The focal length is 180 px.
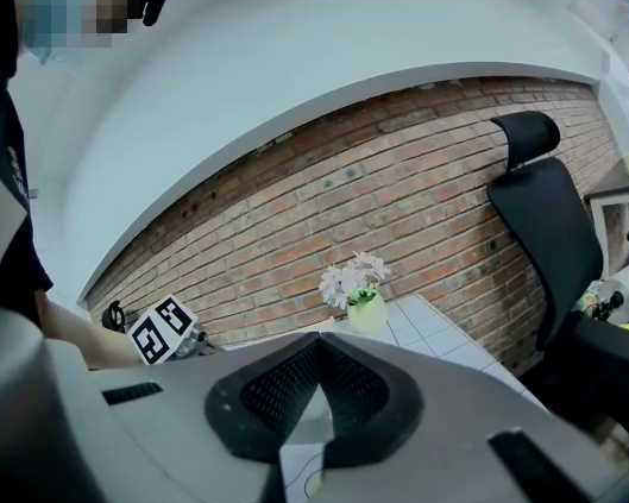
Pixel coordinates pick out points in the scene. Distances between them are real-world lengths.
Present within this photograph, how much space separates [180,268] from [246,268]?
1.302 ft

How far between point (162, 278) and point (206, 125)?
78.7 cm

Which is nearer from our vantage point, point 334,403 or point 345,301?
point 334,403

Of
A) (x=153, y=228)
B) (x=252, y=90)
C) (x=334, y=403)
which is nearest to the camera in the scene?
(x=334, y=403)

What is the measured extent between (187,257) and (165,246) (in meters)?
0.18

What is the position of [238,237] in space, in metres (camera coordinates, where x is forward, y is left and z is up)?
(0.674, 0.299, 0.055)

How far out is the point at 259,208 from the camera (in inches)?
25.58

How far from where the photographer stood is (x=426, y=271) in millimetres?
539

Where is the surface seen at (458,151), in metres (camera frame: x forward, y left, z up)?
(0.490, -0.516, 0.357)

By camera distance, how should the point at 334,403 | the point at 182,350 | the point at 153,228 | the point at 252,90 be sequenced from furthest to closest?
the point at 153,228, the point at 252,90, the point at 182,350, the point at 334,403

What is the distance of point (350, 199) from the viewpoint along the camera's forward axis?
58.1 centimetres

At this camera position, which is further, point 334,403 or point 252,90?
point 252,90

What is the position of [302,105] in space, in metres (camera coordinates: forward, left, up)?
(0.464, 0.038, 0.453)

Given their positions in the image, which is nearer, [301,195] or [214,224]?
[301,195]

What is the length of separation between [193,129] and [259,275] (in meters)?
0.63

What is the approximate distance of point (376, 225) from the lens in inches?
22.33

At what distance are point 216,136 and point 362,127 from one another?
0.51 m

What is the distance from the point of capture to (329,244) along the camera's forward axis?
60.1cm

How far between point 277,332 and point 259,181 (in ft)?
1.92

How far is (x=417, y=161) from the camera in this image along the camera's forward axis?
1.725 ft

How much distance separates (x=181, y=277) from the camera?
756 mm

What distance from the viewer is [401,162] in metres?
0.54

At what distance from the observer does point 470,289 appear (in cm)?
50.4
